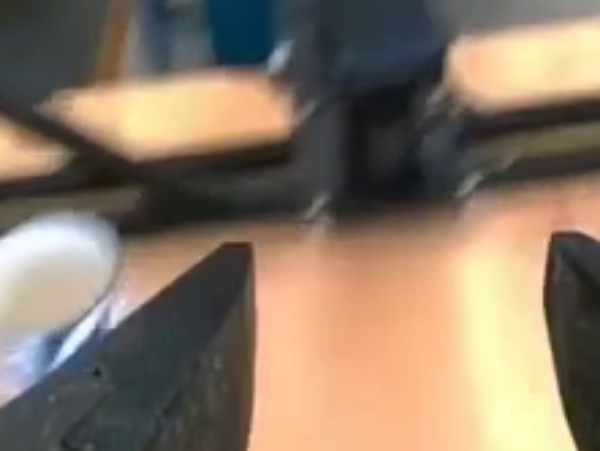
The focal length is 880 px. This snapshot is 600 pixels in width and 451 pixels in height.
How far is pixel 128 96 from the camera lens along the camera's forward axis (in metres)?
0.77

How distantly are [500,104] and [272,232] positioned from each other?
203mm

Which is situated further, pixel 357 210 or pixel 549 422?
pixel 357 210

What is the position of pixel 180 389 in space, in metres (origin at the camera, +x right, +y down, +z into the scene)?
(-0.010, 0.013, 0.073)

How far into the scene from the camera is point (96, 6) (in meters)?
2.44

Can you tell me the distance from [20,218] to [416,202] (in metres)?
0.29

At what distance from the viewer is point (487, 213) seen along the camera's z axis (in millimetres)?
617

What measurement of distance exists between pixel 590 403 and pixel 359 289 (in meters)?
0.49

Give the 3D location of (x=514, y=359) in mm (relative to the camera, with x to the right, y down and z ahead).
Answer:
(127, 78, 528)

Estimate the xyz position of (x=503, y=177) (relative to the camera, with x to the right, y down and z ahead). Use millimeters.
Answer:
(147, -35, 632)

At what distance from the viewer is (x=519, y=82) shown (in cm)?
70.8

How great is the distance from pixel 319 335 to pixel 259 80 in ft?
0.93

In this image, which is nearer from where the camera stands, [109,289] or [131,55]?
[109,289]

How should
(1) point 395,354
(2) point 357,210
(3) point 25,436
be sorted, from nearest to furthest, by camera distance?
(3) point 25,436, (1) point 395,354, (2) point 357,210

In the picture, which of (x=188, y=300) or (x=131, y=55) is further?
(x=131, y=55)

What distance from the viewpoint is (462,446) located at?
1.617 feet

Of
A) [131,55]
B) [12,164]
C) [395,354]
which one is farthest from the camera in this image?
[131,55]

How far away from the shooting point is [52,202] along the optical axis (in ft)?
2.19

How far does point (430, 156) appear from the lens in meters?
0.62

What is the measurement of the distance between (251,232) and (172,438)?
56.3 centimetres

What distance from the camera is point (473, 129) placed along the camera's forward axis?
0.66 metres

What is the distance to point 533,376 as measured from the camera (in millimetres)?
519

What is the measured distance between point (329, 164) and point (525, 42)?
0.24m
